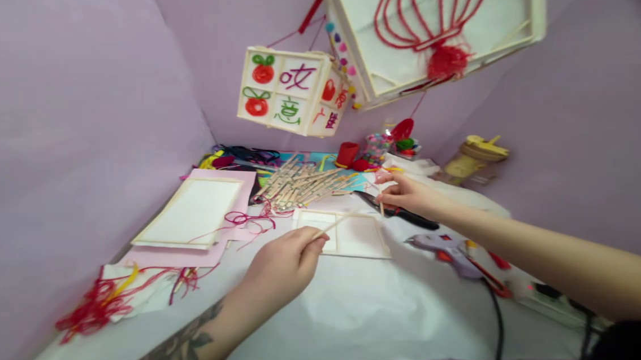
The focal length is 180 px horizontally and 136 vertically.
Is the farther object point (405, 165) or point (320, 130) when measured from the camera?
point (405, 165)

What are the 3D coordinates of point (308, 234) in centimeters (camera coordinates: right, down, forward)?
(-1.5, 8.6, 20.8)

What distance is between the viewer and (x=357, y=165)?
56.3 cm

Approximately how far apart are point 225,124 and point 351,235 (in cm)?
61.1

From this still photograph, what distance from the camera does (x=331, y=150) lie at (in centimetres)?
65.7

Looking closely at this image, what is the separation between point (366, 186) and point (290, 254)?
1.213 feet

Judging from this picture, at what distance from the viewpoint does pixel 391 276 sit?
31.2cm

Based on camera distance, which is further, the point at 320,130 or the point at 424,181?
the point at 424,181

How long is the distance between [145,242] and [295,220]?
0.842 ft

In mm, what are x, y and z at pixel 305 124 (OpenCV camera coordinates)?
(-26, -127, 307)

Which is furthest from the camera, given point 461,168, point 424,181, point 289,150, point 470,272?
point 289,150

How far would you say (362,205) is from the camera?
1.444ft

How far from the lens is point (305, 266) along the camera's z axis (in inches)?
7.65

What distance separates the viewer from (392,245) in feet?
1.179

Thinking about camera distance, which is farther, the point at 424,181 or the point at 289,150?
the point at 289,150

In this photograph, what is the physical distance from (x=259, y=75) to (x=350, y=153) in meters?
0.340

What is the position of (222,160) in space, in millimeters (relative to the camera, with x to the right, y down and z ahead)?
(-285, -75, 502)

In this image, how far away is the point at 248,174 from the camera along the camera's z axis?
463 millimetres

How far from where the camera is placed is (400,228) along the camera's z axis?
0.399 meters

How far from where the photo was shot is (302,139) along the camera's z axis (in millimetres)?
617

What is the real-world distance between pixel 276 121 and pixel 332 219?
292 mm

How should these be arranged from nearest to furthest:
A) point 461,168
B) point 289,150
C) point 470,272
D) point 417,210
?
1. point 417,210
2. point 470,272
3. point 461,168
4. point 289,150

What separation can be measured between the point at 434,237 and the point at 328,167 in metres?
0.358
